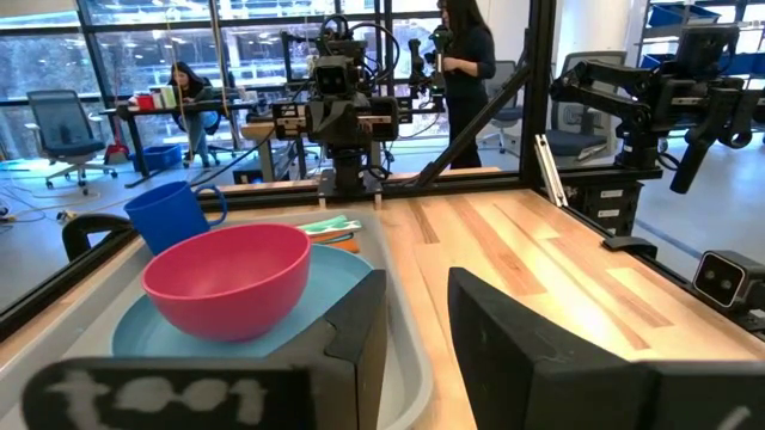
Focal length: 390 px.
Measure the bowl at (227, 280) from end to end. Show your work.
True size ≈ 12.8 cm
Edges: (146, 292), (307, 276)
Apparent size = √((307 − 146)² + (292 − 276)²) = 162 px
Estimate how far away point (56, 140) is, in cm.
419.9
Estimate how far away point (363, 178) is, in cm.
79.3
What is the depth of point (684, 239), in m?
2.529
